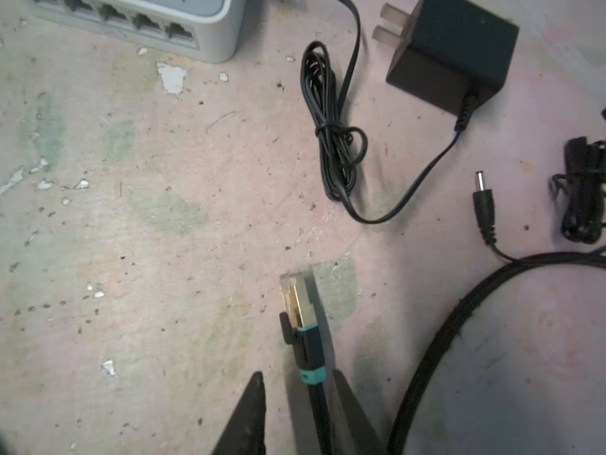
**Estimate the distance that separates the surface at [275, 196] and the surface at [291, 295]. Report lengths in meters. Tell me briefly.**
The surface at [275, 196] and the surface at [291, 295] sit about 0.05 meters from each other.

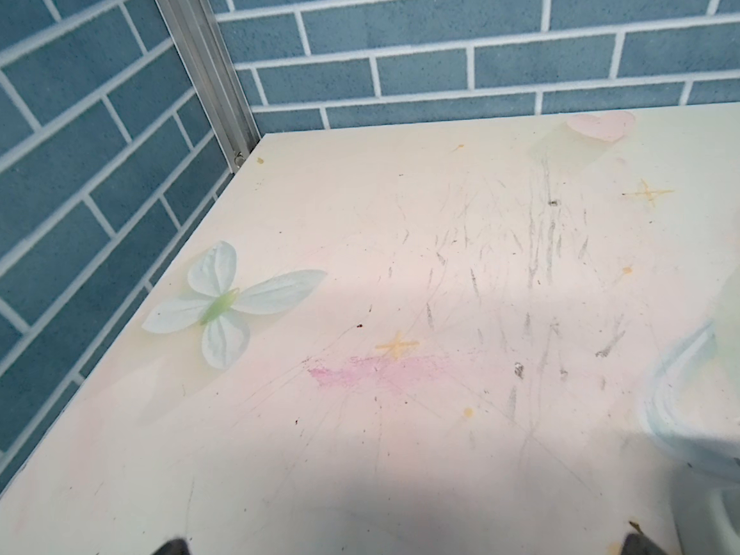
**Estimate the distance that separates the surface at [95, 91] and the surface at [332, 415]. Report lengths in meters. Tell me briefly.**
The surface at [95, 91] and the surface at [332, 415] sit about 0.30 meters from each other.

